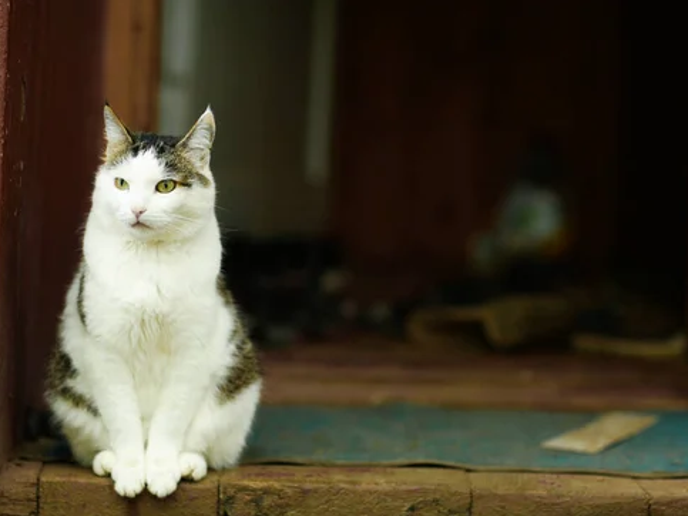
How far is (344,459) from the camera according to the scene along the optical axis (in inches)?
110

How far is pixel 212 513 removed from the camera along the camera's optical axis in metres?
2.56

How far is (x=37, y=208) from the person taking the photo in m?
2.90

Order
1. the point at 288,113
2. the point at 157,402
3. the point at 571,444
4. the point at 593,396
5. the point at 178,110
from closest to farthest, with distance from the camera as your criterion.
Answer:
the point at 157,402, the point at 571,444, the point at 593,396, the point at 178,110, the point at 288,113

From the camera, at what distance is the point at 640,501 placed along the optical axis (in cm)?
257

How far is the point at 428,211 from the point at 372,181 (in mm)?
441

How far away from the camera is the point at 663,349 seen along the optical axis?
4604 mm

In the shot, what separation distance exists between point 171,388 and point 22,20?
40.0 inches

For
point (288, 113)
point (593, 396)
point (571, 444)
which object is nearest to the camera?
point (571, 444)

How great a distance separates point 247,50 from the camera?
583 cm

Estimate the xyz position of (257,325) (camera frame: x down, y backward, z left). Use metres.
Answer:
(0.32, -4.74, 0.41)

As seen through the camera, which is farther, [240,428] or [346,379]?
[346,379]

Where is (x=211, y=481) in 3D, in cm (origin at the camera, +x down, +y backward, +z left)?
(57, -258, 34)

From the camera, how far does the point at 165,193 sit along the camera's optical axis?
2.40m

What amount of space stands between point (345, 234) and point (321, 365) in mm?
2785

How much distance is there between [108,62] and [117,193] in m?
1.19

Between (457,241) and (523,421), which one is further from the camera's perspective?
(457,241)

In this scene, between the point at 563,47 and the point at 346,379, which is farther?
the point at 563,47

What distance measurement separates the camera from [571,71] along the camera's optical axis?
7.02m

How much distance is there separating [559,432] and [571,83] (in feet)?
14.3

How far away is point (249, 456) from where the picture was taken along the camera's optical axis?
9.14ft

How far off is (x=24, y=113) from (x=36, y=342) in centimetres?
72

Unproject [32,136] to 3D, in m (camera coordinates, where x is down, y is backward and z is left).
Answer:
(-0.34, -2.77, 0.86)
